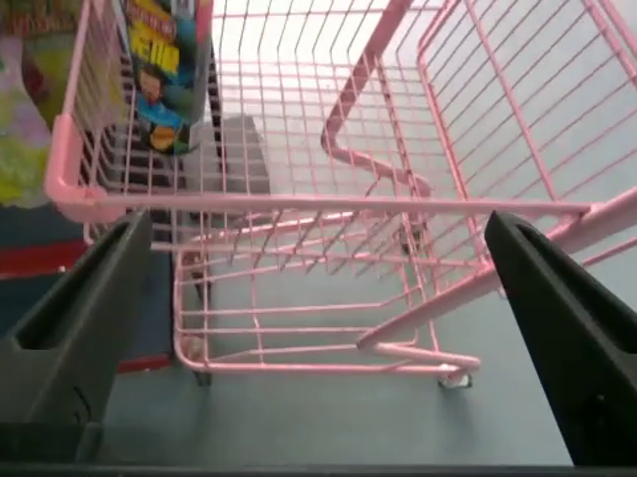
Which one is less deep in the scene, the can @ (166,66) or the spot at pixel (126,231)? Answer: The spot at pixel (126,231).
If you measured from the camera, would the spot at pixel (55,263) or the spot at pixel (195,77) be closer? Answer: The spot at pixel (195,77).
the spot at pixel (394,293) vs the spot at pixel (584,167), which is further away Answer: The spot at pixel (584,167).
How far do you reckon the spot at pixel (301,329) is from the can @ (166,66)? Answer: 0.732 metres.
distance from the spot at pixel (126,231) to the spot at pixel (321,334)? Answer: 0.928 metres.
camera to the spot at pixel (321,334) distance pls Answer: 1.005 metres.
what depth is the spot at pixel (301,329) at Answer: 0.992 metres.
